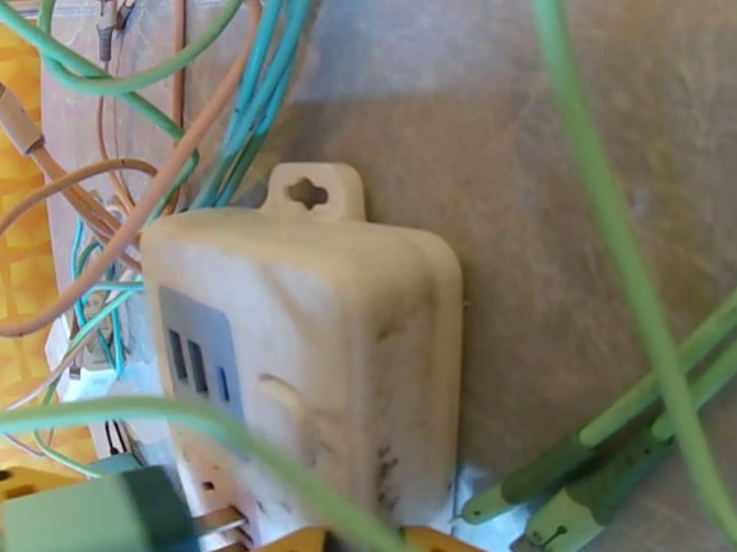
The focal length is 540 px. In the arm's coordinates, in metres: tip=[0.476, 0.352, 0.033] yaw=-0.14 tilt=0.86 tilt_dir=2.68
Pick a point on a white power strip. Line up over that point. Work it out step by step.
White power strip: pixel (304, 316)
Spot straight below the gripper: (378, 529)
Offset right in the image ~ -0.006 m
Offset up in the image ~ 0.043 m
Image right, in the arm's axes = (cos(yaw), sin(yaw)) = (cos(-0.14), sin(-0.14)) = (0.990, -0.140)
Image up, in the arm's axes = (-sin(yaw), cos(yaw)) = (0.140, 0.990)
Move = offset right * image right + offset up * image up = -0.006 * (0.990, -0.140) + 0.043 * (0.140, 0.990) = (0.000, 0.043) m
New position = tip + move = (0.476, 0.352) + (0.000, 0.043) = (0.476, 0.395) m
Distance to move = sqrt(0.000**2 + 0.043**2) = 0.043 m
Already lined up (within 0.02 m)? 0.043 >= 0.02, so no
